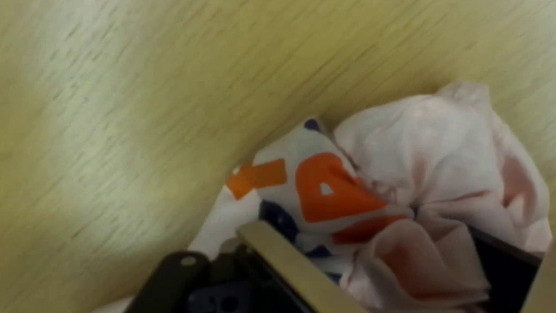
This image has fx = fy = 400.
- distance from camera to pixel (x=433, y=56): 14.7cm
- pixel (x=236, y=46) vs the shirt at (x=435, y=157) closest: The shirt at (x=435, y=157)
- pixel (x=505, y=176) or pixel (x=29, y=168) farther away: Pixel (x=29, y=168)
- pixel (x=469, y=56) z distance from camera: 14.5cm
